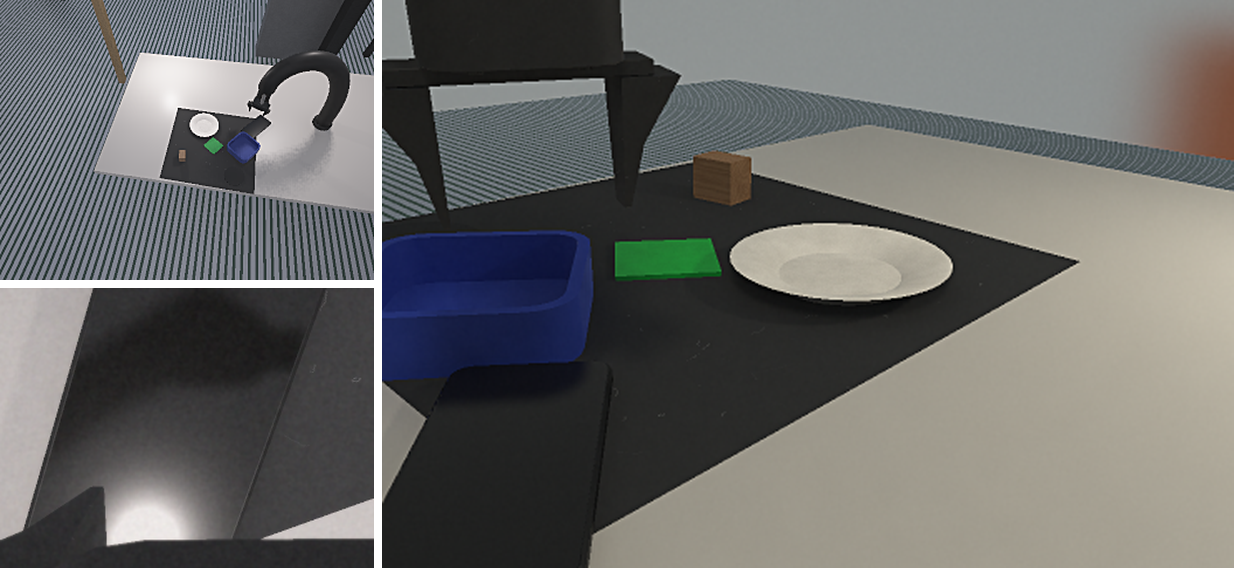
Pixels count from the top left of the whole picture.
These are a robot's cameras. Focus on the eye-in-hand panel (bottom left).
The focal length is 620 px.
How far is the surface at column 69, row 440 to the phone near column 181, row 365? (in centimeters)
4.7cm
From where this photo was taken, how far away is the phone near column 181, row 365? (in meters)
0.210m
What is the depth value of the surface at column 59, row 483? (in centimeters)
22.2cm
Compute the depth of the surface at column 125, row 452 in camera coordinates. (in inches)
8.6in
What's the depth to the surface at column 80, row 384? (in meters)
0.212m
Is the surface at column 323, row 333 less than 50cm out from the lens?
Yes
